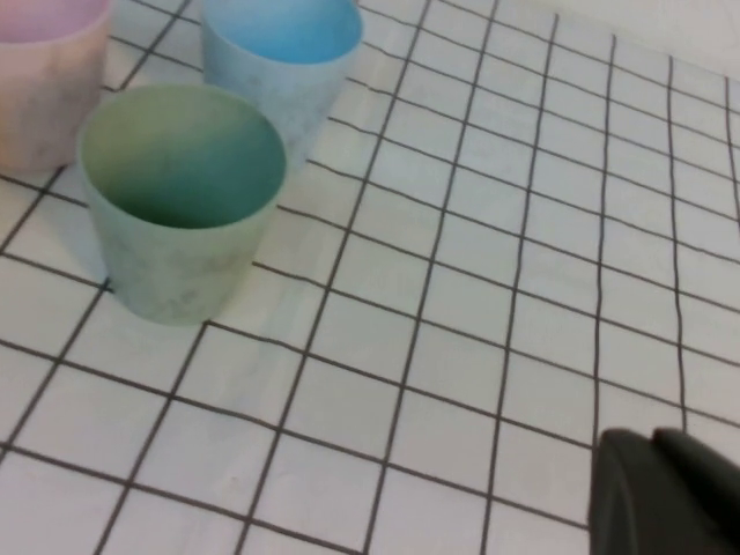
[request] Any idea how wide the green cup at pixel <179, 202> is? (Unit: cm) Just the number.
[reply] 7.4
